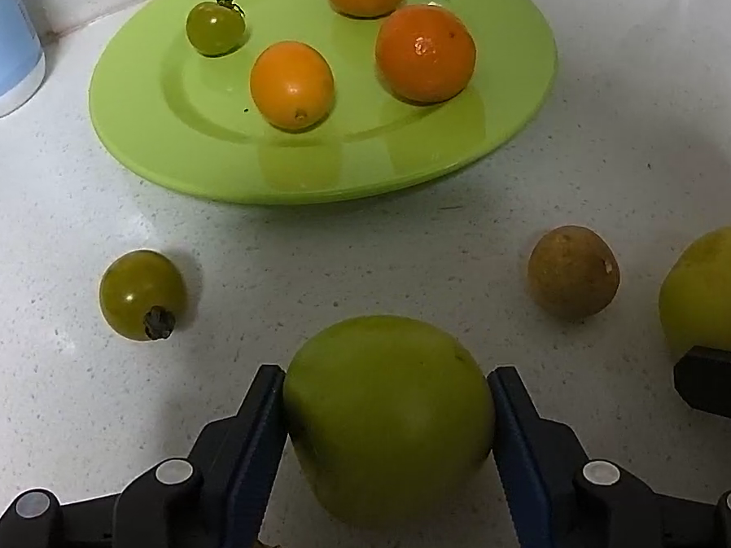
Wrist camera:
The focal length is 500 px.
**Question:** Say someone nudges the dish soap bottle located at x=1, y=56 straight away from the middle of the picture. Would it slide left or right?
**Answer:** Left.

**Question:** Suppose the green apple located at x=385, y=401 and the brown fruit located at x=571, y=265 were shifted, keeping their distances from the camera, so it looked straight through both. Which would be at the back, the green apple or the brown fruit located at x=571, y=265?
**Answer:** The brown fruit.

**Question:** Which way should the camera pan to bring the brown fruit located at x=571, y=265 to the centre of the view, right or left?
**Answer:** Right.

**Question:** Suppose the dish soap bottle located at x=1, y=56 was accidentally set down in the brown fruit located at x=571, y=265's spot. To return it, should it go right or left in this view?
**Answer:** Left.

